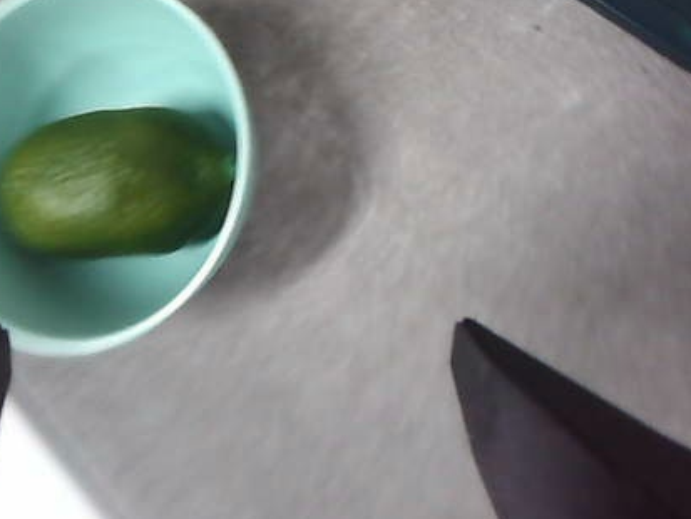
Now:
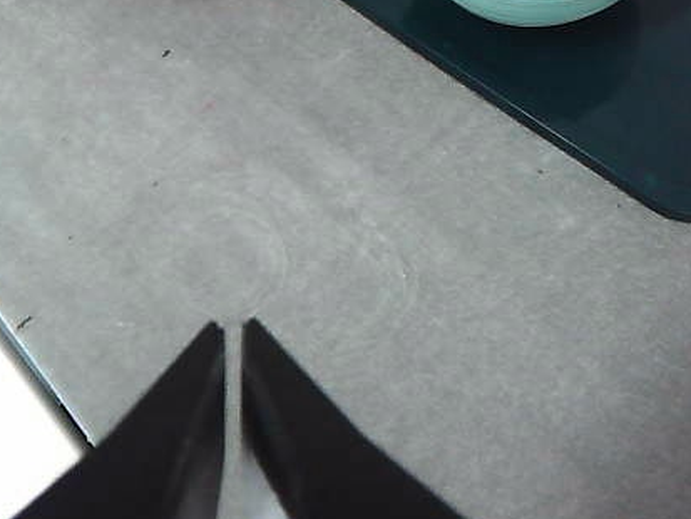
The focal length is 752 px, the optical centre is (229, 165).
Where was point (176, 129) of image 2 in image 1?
hidden
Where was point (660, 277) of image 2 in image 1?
out of view
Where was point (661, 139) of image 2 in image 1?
out of view
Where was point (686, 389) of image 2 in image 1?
out of view
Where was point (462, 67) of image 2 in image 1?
out of view
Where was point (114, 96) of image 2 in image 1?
out of view
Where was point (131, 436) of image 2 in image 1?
on the gripper
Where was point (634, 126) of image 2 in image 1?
out of view
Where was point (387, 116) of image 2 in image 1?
out of view
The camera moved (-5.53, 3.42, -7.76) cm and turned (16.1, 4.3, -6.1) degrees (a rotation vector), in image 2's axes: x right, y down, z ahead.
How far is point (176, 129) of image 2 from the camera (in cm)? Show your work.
Same point in image 1: hidden, so can't triangulate
Estimated depth ≈ 39.0 cm
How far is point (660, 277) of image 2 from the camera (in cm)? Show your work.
Same point in image 1: out of view, so can't triangulate
Estimated depth ≈ 30.8 cm
